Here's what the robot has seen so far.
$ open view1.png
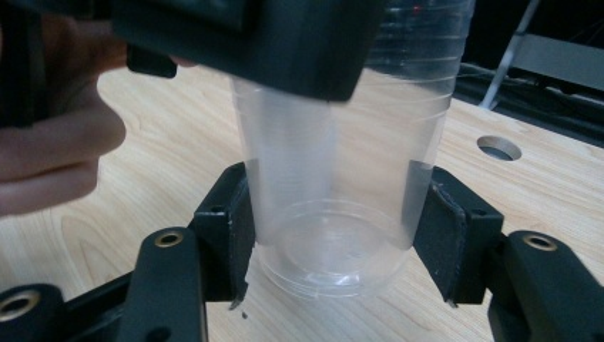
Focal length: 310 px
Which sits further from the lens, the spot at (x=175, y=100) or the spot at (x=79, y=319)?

The spot at (x=175, y=100).

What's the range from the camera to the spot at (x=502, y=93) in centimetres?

Approx. 171.5 centimetres.

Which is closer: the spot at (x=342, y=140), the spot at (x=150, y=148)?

The spot at (x=342, y=140).

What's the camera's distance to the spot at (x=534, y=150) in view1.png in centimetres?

Approx. 37.3 centimetres.

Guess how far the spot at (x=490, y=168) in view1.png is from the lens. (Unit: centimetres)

Approx. 34.6 centimetres.

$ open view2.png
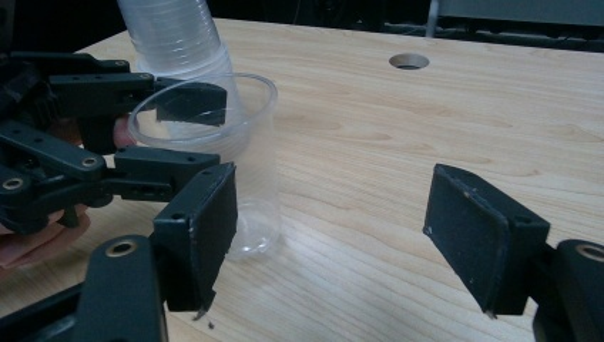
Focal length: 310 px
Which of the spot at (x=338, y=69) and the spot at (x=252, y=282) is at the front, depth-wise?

The spot at (x=252, y=282).

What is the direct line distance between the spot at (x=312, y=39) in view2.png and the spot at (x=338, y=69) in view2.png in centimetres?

Approx. 11.8 centimetres.

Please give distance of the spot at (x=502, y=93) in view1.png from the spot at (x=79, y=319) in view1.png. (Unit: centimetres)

Approx. 207.4 centimetres.

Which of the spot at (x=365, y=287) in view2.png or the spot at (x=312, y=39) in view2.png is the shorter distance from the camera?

The spot at (x=365, y=287) in view2.png.

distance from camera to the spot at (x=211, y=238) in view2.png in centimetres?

Approx. 8.3 centimetres.

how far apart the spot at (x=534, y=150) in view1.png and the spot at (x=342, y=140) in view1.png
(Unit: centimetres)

Approx. 40.9 centimetres.

